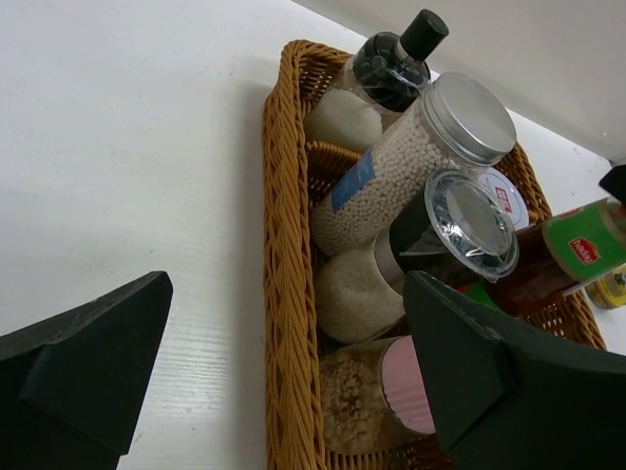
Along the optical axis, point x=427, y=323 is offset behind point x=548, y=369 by 6.1 centimeters.
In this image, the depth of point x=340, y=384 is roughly 23.9 centimeters.
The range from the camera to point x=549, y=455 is 6.7 centimeters.
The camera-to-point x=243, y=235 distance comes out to 30.7 centimeters.
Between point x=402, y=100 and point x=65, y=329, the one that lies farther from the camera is point x=402, y=100.
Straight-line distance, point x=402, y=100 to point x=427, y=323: 21.7 centimeters.
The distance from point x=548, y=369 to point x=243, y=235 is 25.9 centimeters.
